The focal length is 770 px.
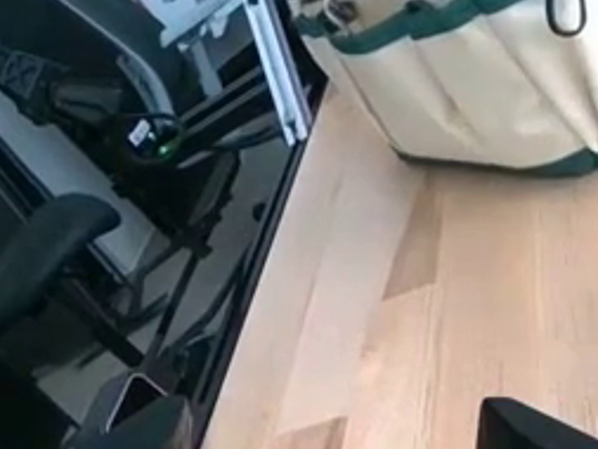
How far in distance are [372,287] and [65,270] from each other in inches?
52.02

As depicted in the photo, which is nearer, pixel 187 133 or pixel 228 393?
pixel 228 393

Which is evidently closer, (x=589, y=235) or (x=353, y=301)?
(x=589, y=235)

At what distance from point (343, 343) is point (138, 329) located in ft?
8.337

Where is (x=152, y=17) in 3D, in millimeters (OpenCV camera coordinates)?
(-446, -620, 2360)

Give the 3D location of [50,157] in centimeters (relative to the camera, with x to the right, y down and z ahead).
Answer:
(-97.0, -25.9, 298.3)

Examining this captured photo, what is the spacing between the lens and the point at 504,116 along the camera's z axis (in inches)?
14.34

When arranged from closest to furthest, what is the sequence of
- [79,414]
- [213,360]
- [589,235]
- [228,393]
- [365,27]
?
[589,235] < [365,27] < [228,393] < [213,360] < [79,414]

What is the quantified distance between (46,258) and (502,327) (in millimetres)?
1448

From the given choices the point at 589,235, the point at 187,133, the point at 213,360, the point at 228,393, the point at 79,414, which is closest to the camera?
the point at 589,235

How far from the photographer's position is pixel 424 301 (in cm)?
37.1

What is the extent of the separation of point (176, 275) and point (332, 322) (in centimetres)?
265.4

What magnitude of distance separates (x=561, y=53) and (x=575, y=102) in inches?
1.06

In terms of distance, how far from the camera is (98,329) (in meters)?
1.889

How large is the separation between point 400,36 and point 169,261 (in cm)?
288.7

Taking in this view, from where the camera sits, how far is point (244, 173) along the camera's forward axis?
339.6 centimetres

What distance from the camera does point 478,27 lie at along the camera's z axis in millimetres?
328

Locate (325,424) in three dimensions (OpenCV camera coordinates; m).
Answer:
(0.012, 0.092, 0.347)

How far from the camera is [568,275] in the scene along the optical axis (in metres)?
0.322

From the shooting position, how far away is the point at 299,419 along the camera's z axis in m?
0.363

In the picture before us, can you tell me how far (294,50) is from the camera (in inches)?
27.55

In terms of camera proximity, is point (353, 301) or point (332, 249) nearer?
point (353, 301)

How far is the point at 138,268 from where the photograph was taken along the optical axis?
10.615ft
